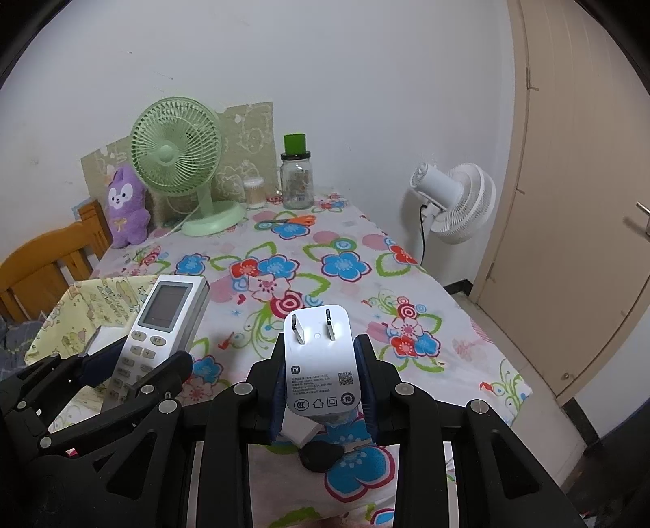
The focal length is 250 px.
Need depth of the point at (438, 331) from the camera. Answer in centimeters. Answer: It's roughly 29.2 cm from the lens.
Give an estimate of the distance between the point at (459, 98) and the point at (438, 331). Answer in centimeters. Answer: Somewhere around 89.7 cm.
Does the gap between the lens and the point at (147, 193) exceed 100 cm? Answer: no
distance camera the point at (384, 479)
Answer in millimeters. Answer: About 162 mm.
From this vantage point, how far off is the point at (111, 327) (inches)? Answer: I'd say 11.2 in.
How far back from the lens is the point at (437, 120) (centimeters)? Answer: About 69.0 cm from the camera.
